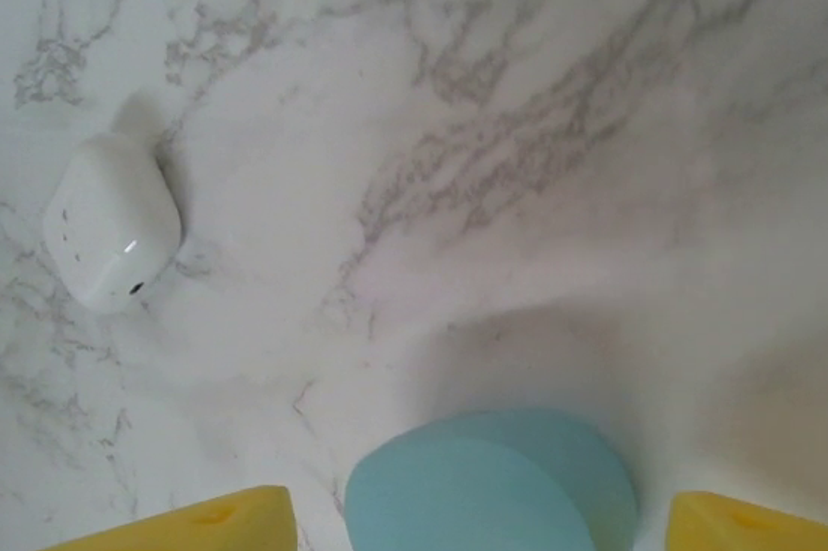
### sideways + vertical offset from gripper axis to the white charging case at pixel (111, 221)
The alignment correction needed for the white charging case in the gripper's frame is 4.3 in to the left and 0.6 in up.

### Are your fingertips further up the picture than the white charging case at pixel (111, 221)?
No.

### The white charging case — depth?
From where the picture was taken, the white charging case is about 6.8 in away.

